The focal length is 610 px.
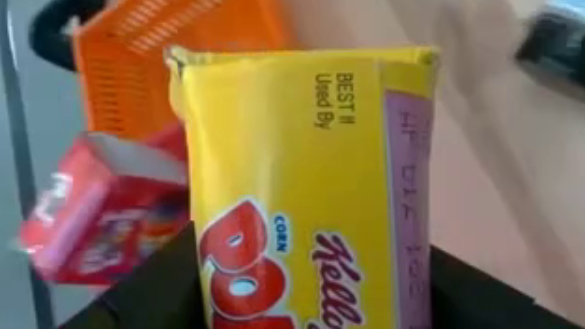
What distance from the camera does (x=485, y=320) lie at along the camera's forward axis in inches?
2.87

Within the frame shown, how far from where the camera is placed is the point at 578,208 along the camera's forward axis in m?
0.31

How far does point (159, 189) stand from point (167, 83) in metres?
0.15

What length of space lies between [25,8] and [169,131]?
1846 millimetres

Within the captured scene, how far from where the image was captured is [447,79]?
34.8 centimetres

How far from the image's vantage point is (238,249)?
0.08 m

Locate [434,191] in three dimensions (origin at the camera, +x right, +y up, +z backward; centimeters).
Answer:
(7.7, -1.5, -34.2)

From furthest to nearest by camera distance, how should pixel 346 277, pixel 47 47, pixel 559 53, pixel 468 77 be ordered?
pixel 47 47 → pixel 468 77 → pixel 559 53 → pixel 346 277

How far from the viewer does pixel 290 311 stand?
0.07 m

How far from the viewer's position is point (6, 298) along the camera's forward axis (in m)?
1.78

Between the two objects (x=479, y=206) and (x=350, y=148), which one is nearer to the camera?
(x=350, y=148)

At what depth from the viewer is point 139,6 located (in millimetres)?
410

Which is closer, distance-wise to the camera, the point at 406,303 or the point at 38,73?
the point at 406,303

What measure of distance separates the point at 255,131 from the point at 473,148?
0.28 m

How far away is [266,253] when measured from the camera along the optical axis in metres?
0.07

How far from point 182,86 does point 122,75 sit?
0.37m

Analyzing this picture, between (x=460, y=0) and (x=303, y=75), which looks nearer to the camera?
(x=303, y=75)

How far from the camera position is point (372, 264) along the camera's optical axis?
7.5 centimetres

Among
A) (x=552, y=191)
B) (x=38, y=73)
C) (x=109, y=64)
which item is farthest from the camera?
(x=38, y=73)

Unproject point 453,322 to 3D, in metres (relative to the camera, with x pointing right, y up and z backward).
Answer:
(0.020, -0.020, -0.078)

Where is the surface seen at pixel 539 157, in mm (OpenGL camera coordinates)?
(124, 4, -318)

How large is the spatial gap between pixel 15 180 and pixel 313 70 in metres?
1.96

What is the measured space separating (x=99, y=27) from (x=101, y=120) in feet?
0.22
